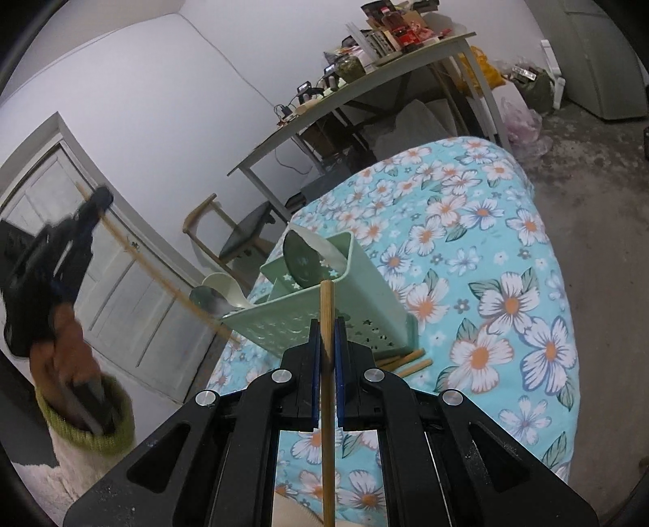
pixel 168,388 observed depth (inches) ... 49.6
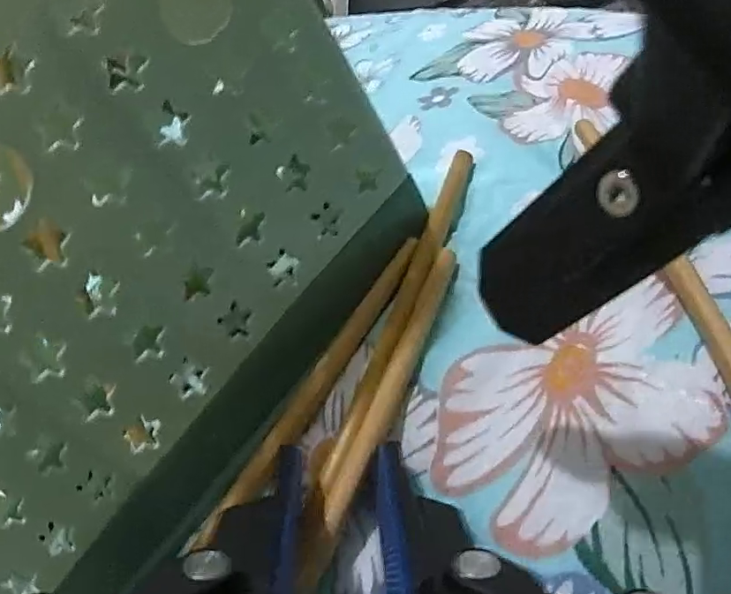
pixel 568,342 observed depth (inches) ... 4.3
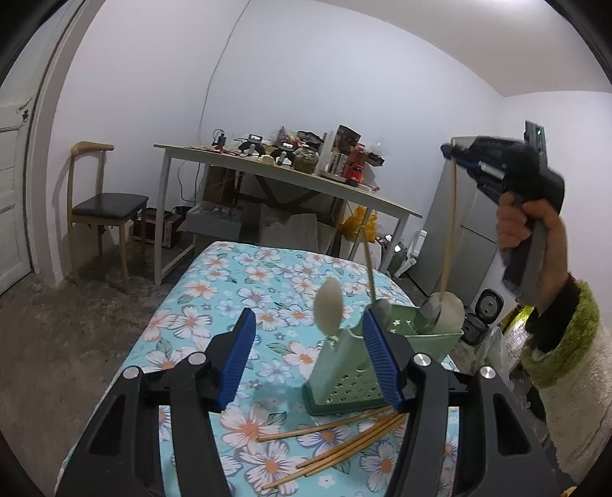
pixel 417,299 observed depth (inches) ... 73.7
